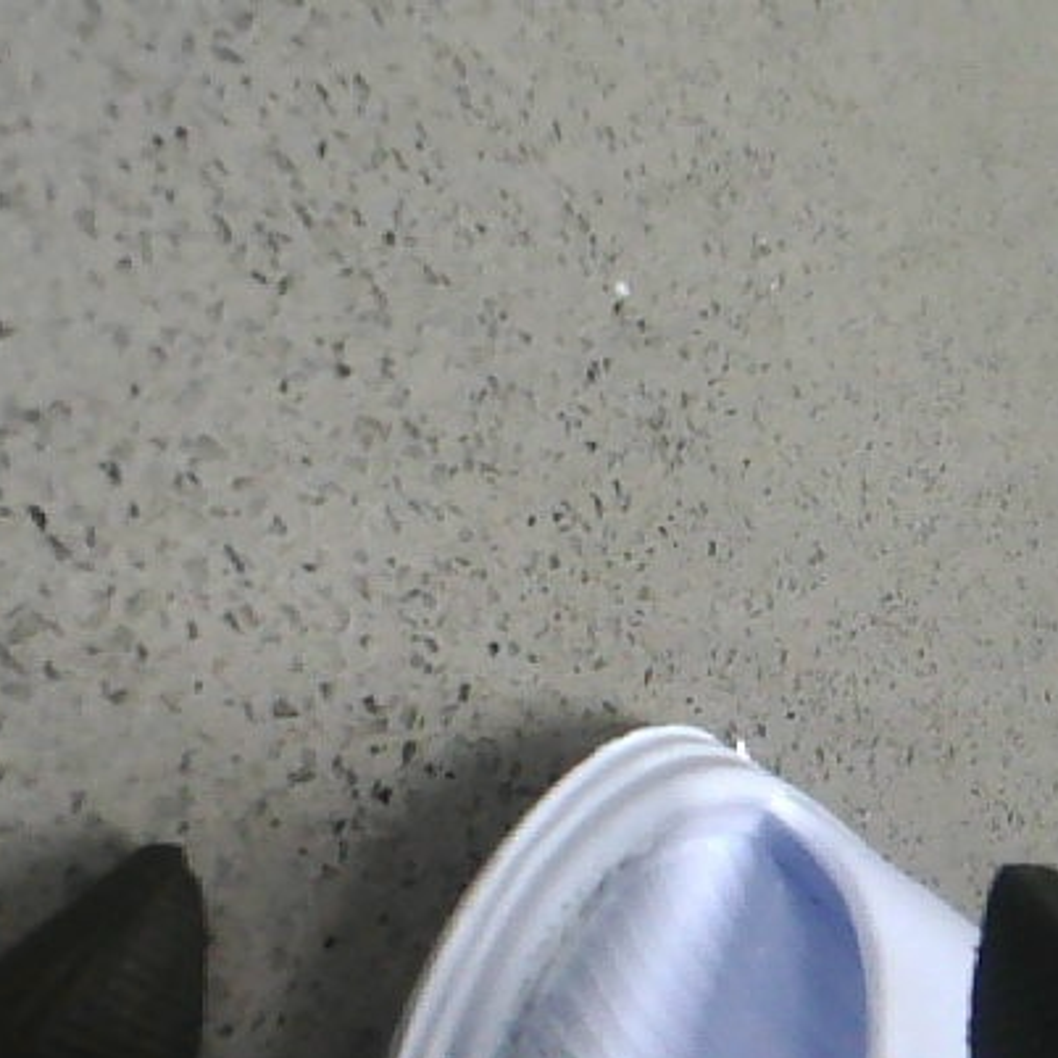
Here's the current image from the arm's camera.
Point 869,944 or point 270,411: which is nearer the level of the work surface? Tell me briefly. Point 270,411 is lower.
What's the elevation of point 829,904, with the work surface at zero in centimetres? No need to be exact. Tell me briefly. It's 3 cm up.
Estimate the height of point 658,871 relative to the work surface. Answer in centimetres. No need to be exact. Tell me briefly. It's 2 cm up.
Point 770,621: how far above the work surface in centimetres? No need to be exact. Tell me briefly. Its height is 0 cm.
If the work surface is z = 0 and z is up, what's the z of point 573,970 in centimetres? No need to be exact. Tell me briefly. It's 2 cm up.
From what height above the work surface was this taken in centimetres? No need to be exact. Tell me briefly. It's 12 cm up.
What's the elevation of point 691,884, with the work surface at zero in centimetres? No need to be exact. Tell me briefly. Its height is 2 cm.
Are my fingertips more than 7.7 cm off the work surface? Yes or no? No.
